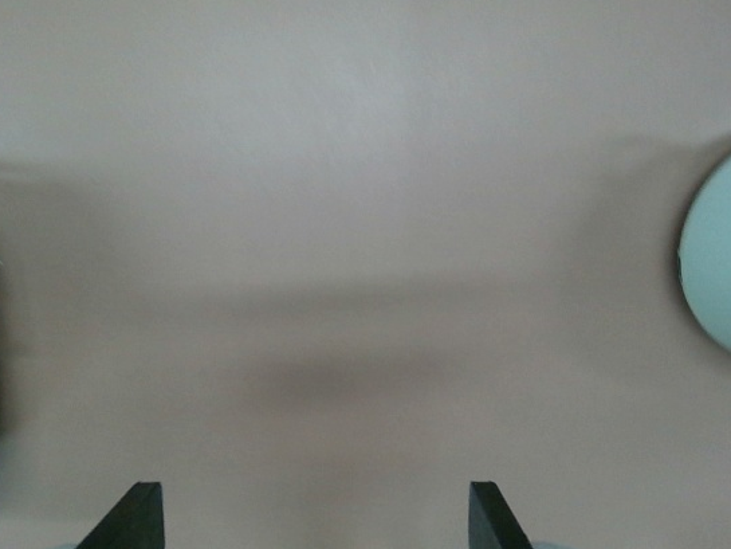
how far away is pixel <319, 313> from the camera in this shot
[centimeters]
The depth is 56.6 centimeters.
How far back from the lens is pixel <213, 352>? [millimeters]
Roughly 571 millimeters from the viewpoint.
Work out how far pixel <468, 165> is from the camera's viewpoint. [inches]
Its depth is about 21.4 inches.
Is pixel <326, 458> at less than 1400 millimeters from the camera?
Yep.
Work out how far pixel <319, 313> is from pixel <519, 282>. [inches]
That's roughly 8.6 inches.
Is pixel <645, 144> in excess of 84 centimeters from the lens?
Nope.
